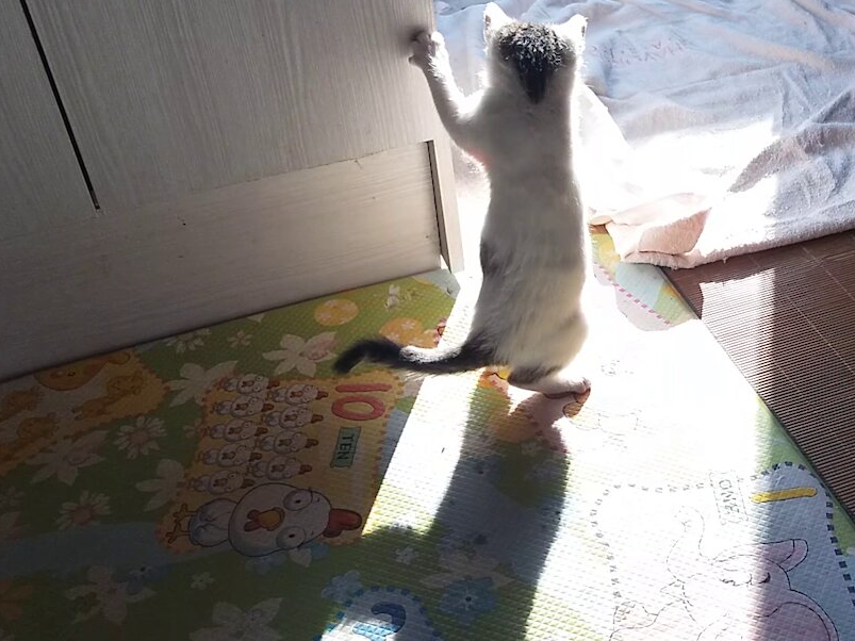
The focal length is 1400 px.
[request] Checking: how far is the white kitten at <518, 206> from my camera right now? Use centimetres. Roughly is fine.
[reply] 134
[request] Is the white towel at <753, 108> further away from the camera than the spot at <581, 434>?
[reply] yes
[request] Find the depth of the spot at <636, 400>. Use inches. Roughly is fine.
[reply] 57
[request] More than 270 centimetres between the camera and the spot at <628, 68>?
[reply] no
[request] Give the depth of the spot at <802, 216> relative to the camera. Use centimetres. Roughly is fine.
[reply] 167
